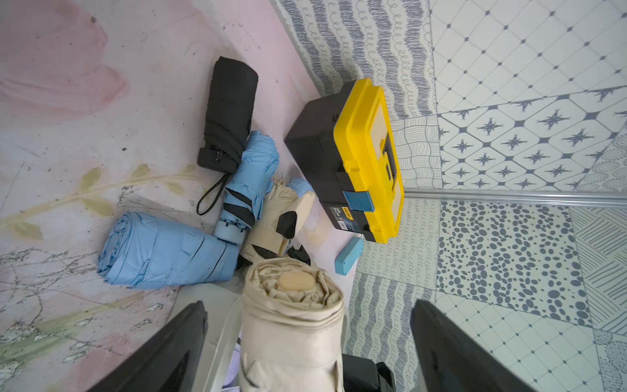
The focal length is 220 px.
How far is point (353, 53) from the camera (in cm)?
50.6
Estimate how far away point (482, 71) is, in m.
0.459
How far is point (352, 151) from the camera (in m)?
0.389
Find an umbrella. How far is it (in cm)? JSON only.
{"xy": [291, 332], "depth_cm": 11.7}
